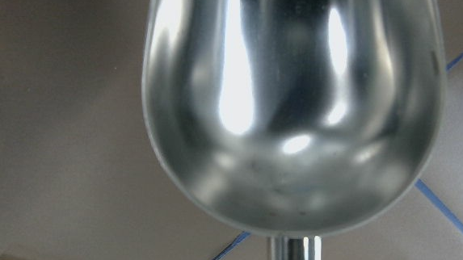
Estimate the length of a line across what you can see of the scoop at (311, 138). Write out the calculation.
Actual size ~ 11.0 cm
Endpoints: (150, 138), (434, 138)
Size in the image = 434 - 150 = 284 px
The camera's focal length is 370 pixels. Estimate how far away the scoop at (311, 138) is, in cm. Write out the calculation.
Depth = focal length * actual size / size in the image = 370 * 11.0 / 284 = 14.3 cm
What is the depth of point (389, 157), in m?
0.139
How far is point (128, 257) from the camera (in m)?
0.420
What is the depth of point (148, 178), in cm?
36.3
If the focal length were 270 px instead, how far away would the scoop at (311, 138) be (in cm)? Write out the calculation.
Depth = focal length * actual size / size in the image = 270 * 11.0 / 284 = 10.5 cm
